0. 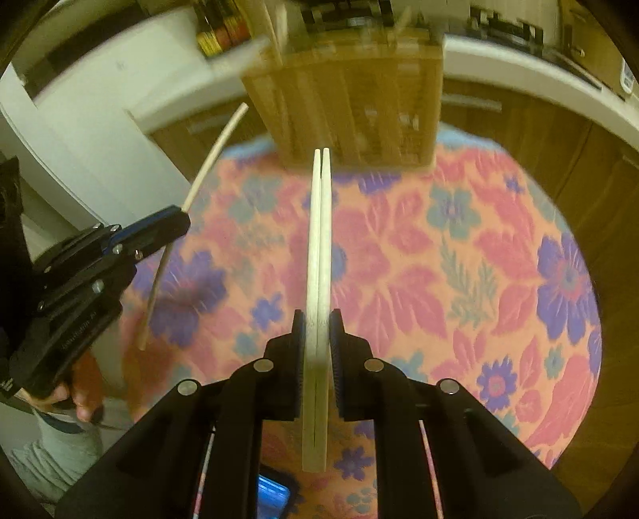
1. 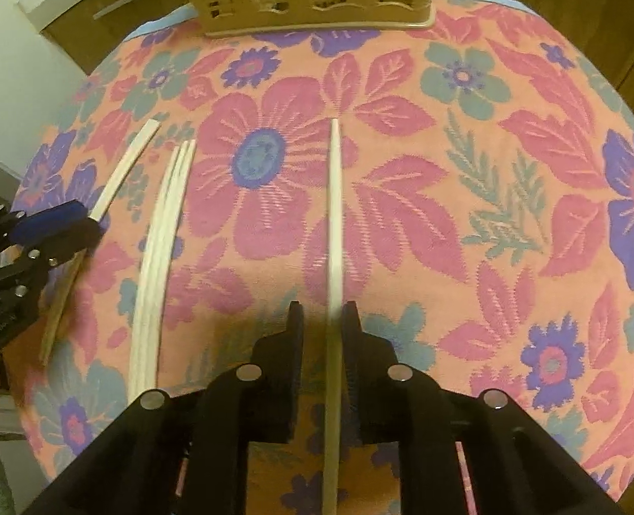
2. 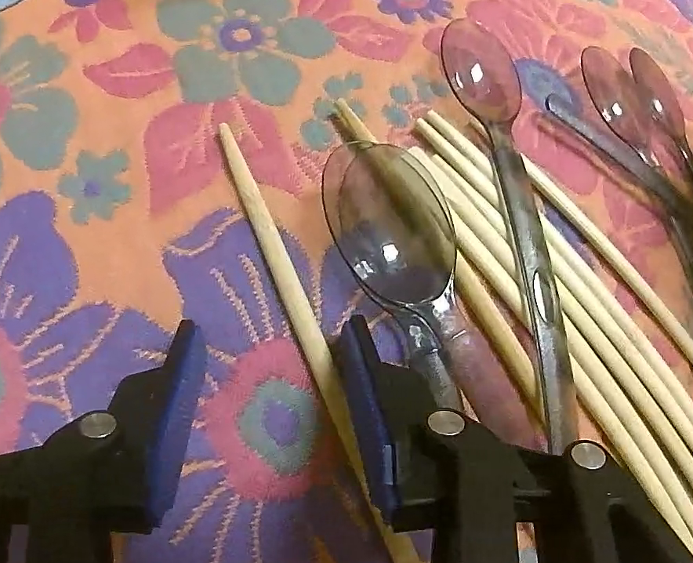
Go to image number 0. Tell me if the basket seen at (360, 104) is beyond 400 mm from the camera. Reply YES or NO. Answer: NO
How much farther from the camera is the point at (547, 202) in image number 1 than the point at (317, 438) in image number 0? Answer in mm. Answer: 21 mm
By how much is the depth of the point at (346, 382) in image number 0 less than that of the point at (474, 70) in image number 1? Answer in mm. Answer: 81 mm
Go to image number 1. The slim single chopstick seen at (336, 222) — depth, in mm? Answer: 145 mm
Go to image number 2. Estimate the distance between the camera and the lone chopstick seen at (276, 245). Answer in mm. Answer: 140 mm
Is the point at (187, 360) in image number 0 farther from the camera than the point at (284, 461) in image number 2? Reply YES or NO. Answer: YES
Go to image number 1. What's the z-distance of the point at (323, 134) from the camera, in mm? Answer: 158 mm
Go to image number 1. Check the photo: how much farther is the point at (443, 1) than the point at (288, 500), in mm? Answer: 56 mm
